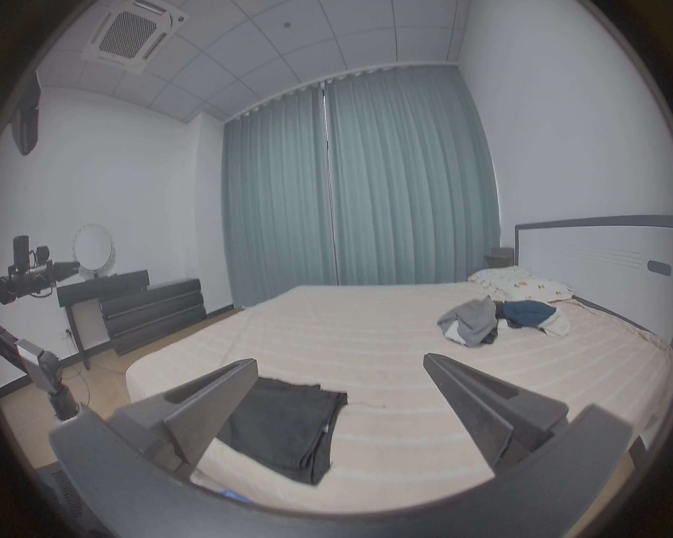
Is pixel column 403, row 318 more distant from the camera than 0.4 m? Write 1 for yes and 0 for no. 1
